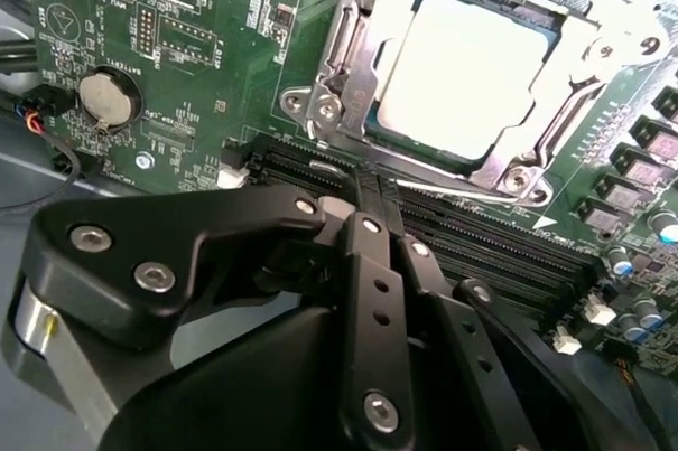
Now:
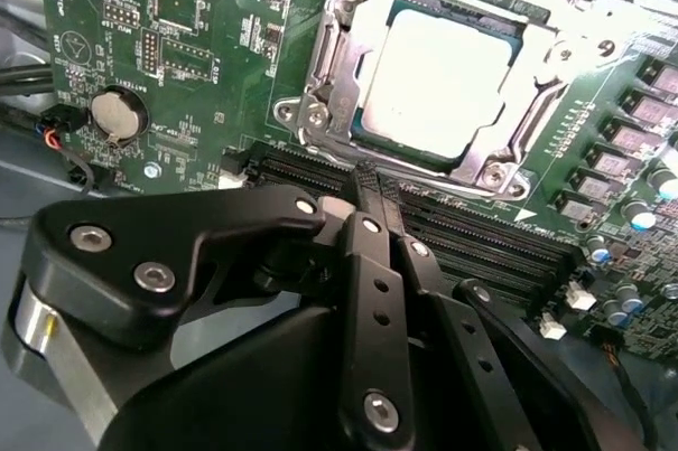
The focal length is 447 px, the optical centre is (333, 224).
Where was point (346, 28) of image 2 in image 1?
[367, 12]
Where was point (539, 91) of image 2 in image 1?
[573, 90]
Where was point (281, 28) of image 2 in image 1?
[294, 10]
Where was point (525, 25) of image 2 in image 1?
[564, 16]
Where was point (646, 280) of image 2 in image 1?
[666, 295]
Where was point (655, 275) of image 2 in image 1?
[676, 290]
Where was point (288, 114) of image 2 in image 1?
[296, 105]
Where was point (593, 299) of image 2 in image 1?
[613, 314]
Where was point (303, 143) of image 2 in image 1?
[311, 138]
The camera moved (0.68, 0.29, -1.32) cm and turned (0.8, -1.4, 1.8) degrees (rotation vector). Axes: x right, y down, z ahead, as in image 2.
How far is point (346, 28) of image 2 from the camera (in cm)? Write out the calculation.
Match in image 1: (367, 12)
Lens distortion: small
Without the rotation = (367, 12) rotated by (-0.8, 1.4, -1.8) degrees = (371, 18)
Disparity in x = 371 − 346 = 25 px
Pixels from centre = 371 − 333 = 38 px
Depth = (focal length × move right − pixels from centre × move ahead) ÷ disparity = (447 × 0.68 − 38 × (-1.32)) ÷ 25 = (303.96 − (-50.16)) ÷ 25 = 354.12 ÷ 25 = 14.2 cm
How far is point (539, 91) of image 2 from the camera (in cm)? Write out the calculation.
Match in image 1: (573, 90)
Lens distortion: small
Without the rotation = (573, 90) rotated by (-0.8, 1.4, -1.8) degrees = (582, 87)
Disparity in x = 582 − 539 = 43 px
Pixels from centre = 582 − 333 = 249 px
Depth = (focal length × move right − pixels from centre × move ahead) ÷ disparity = (447 × 0.68 − 249 × (-1.32)) ÷ 43 = (303.96 − (-328.68)) ÷ 43 = 632.64 ÷ 43 = 14.7 cm
